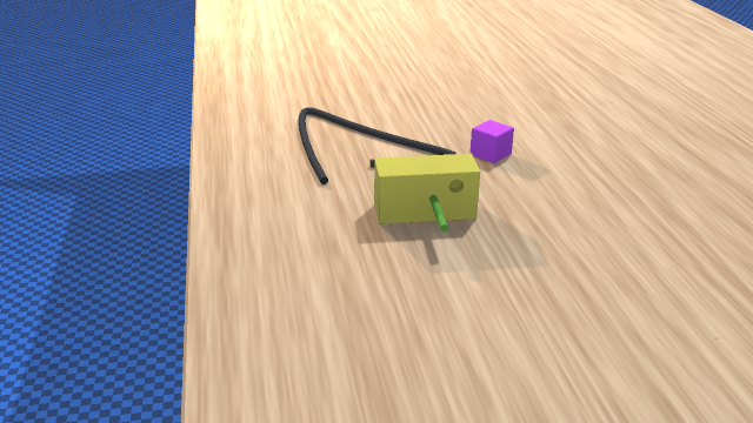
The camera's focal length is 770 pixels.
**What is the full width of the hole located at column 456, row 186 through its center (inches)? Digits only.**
0.4

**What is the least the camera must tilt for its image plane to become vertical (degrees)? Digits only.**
30

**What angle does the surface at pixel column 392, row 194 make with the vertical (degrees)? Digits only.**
0

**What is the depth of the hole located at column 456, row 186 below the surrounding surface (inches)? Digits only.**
0.3

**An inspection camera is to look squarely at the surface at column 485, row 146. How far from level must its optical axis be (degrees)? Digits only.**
0

